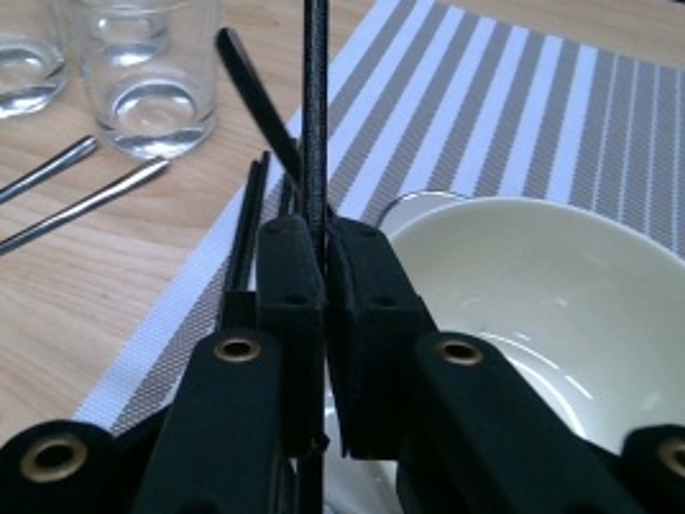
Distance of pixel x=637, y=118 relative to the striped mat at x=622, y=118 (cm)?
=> About 1.0 cm.
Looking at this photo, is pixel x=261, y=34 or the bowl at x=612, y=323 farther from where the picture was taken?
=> That's pixel x=261, y=34.
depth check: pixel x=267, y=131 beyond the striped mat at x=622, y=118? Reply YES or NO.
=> NO
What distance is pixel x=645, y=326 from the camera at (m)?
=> Close to 0.197 m.
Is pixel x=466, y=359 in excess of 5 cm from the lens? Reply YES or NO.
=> YES
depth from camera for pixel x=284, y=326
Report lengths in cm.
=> Roughly 7.9 cm.
